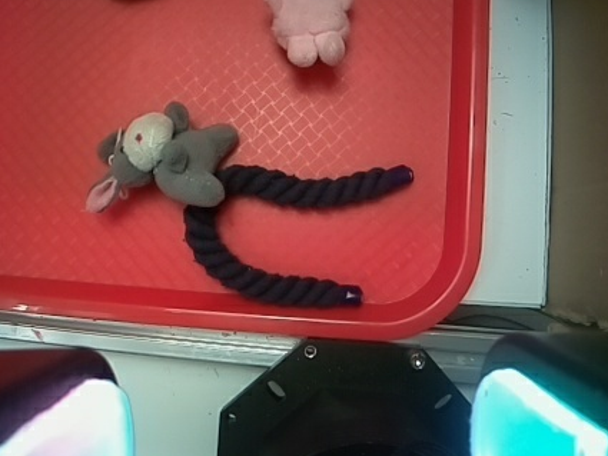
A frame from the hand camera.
Query: Ranking the point at [531, 169] and the gray animal @ [166, 156] by distance from the camera, which comes out farther?
Result: the point at [531, 169]
Query: Checking: how far is the gray animal @ [166, 156] from the point at [531, 169]? Round it.
Result: 9 in
Query: distance from camera to the point at [542, 192]? Round it.
Result: 12 in
